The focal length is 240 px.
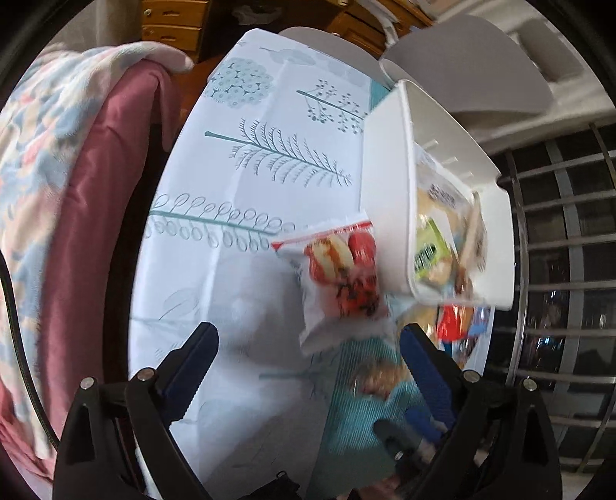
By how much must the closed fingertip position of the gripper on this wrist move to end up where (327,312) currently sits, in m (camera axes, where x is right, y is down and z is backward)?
(0.016, 0.004, -0.046)

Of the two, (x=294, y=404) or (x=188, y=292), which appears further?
(x=294, y=404)

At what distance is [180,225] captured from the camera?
7.04 inches

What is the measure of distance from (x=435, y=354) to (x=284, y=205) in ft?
0.59

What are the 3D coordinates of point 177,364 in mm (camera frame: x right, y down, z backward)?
(-50, 40, -77)

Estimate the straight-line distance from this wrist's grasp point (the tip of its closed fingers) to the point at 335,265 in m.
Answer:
0.07

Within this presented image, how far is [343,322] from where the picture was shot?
18.5cm

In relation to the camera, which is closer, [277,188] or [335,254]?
[335,254]

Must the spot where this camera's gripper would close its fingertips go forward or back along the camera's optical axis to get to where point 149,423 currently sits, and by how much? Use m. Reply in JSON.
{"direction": "back", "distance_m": 0.087}

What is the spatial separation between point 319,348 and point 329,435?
139 mm

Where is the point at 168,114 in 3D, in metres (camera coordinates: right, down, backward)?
(-0.313, -0.332, -0.395)

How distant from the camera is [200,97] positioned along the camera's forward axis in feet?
0.61

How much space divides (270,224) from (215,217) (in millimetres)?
51

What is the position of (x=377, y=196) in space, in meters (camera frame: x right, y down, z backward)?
(0.070, -0.064, -0.223)

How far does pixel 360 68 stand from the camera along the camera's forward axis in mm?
290

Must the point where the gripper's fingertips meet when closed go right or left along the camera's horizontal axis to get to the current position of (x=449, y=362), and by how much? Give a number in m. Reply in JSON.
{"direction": "right", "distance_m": 0.056}

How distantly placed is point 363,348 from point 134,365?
23.6 centimetres

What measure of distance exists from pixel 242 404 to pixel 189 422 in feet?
0.19

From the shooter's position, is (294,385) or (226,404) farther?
(294,385)

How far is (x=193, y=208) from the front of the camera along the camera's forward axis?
18.4cm

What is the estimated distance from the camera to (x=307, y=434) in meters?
0.21

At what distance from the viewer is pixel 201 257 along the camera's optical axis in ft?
0.61

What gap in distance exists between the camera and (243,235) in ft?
0.66

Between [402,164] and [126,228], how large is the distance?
2.239ft

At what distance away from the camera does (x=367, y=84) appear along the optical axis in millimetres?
290
